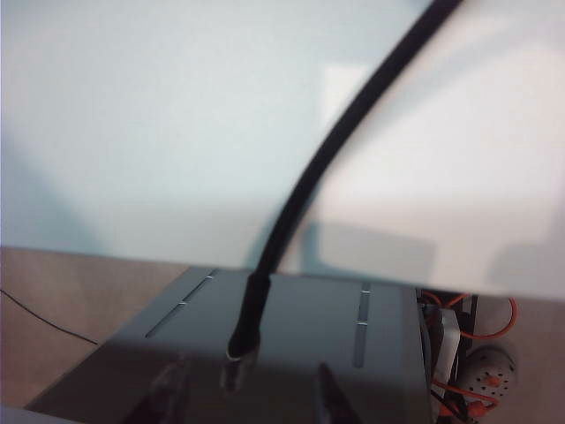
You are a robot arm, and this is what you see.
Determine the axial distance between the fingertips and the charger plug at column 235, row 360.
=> About 0.8 cm along the axis.
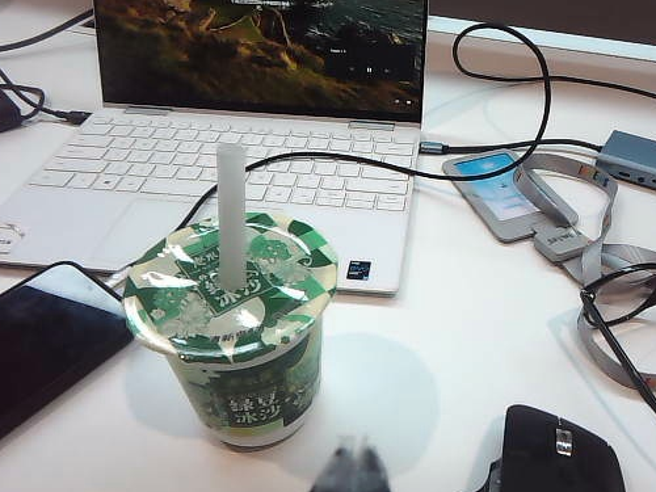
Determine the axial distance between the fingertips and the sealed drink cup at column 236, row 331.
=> About 11.6 cm along the axis.
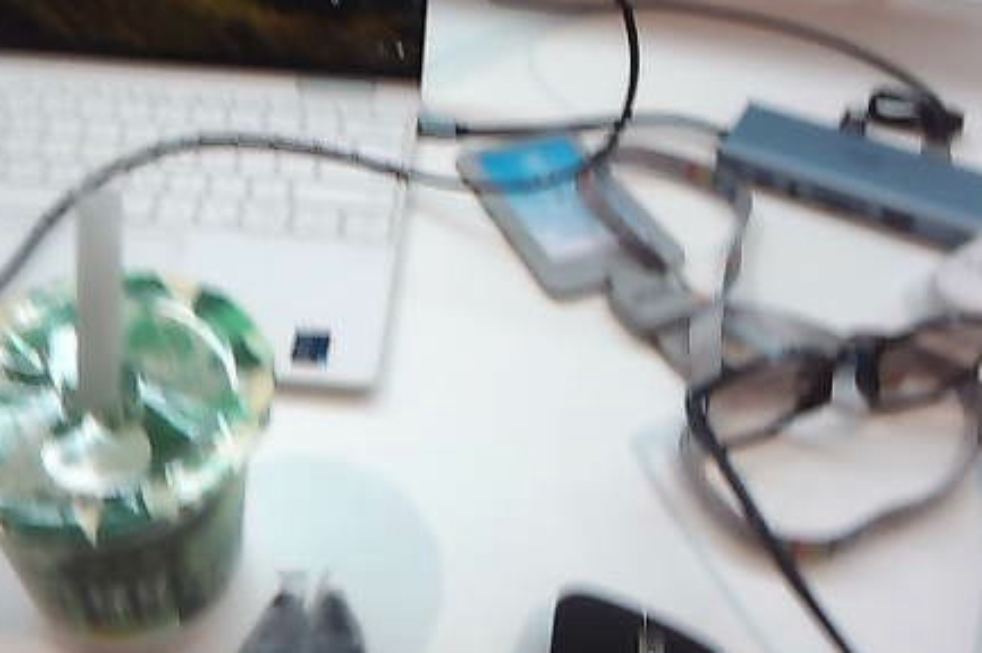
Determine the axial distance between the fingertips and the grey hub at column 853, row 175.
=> About 35.4 cm along the axis.
